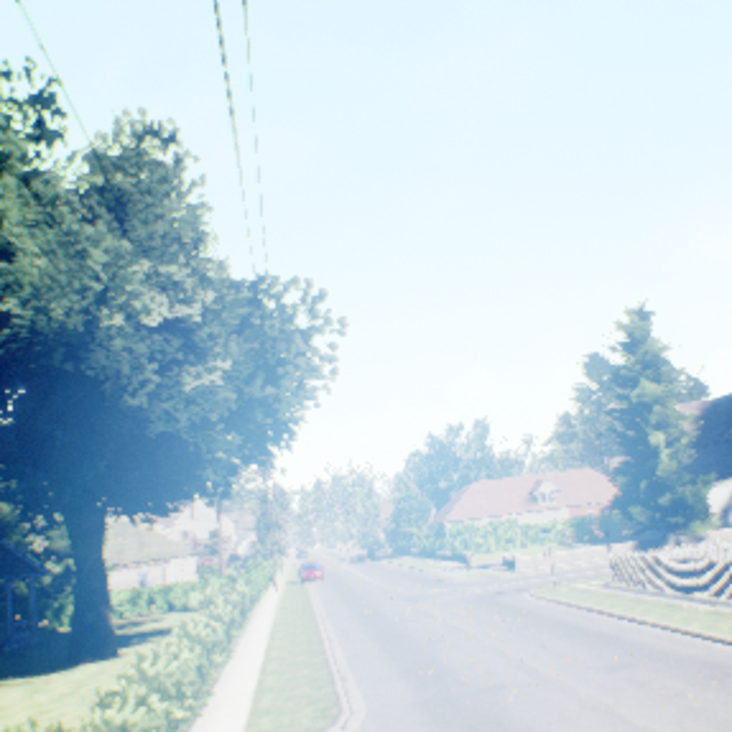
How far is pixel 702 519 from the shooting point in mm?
49571

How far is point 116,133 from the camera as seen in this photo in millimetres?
39258

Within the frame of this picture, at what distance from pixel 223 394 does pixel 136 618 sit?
2962cm

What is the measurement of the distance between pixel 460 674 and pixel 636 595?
12138 millimetres

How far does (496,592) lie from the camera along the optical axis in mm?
37106

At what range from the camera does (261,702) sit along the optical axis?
60.8 ft

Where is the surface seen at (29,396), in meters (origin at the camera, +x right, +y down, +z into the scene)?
(-11.69, 1.22, 30.24)

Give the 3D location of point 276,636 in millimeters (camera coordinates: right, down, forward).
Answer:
(-3238, 10437, 31214)

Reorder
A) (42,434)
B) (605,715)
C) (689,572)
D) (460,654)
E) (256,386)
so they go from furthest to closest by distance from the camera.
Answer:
(256,386)
(42,434)
(689,572)
(460,654)
(605,715)

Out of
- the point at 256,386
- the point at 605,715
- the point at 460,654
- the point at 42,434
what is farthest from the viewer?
the point at 256,386

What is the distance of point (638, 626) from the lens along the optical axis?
22269 mm

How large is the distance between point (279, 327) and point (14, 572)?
21.2 meters

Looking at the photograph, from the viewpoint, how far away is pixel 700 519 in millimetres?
49588

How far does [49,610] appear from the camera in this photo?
5283 cm

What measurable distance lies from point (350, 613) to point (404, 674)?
17694 millimetres

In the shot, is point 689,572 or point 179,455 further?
point 179,455

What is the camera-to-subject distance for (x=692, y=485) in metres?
51.1

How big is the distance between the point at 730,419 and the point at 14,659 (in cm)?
5190

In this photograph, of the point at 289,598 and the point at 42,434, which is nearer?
the point at 42,434

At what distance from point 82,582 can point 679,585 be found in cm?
2304

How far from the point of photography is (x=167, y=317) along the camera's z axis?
89.3 feet

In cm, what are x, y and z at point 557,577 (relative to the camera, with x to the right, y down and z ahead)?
(1003, 1105, 4084)

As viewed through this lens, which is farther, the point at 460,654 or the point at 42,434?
the point at 42,434
